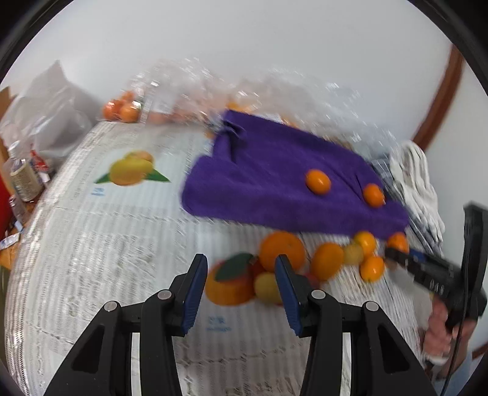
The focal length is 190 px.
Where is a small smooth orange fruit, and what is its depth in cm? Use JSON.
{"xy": [317, 180], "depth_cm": 23.3}
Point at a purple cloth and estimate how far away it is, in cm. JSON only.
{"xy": [234, 194], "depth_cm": 16.1}
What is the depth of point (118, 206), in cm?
15.3
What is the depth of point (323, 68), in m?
0.318
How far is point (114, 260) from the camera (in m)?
0.120
